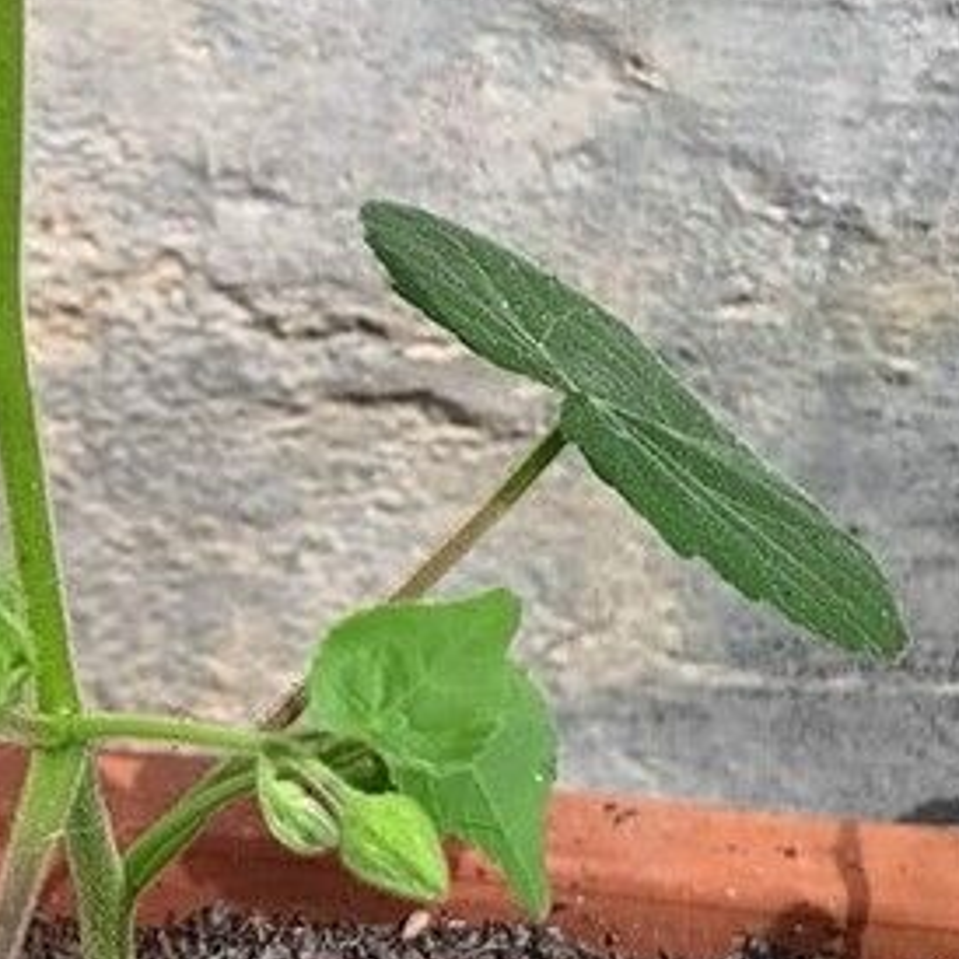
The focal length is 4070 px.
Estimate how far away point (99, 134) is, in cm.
54.8
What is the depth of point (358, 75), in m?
0.535
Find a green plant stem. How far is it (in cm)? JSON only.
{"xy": [33, 526], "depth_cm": 34.6}
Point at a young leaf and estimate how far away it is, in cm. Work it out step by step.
Location: (645, 428)
Endpoints: (372, 204), (897, 652)
Apparent size = √((897 − 372)² + (652 − 204)²) = 690 px
Physical size ≈ 6.9 cm
Depth = focal length × physical size ÷ apparent size = 4070 × 6.9 ÷ 690 = 40.7 cm
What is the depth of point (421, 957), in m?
0.521
